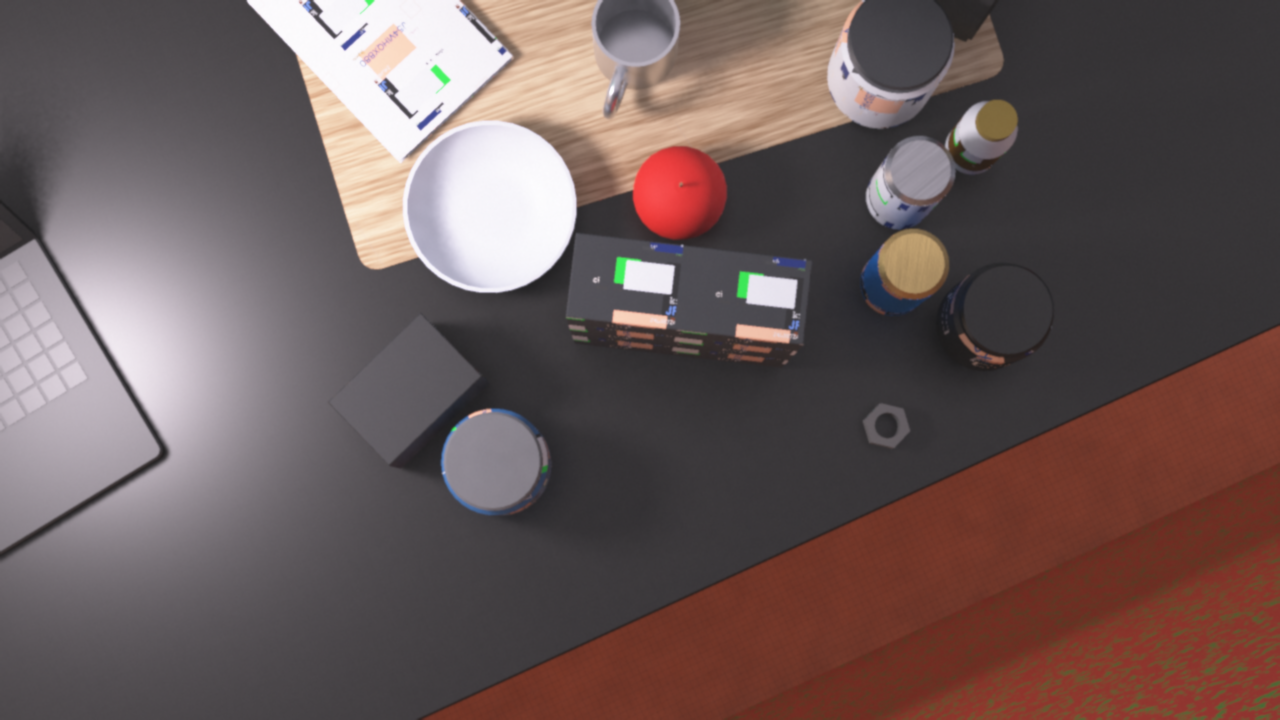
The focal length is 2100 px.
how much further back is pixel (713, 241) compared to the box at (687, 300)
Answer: approximately 0.7ft
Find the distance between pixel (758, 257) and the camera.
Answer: approximately 4.9ft
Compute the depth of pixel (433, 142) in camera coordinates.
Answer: approximately 5.5ft
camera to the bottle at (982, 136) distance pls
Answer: approximately 5.2ft
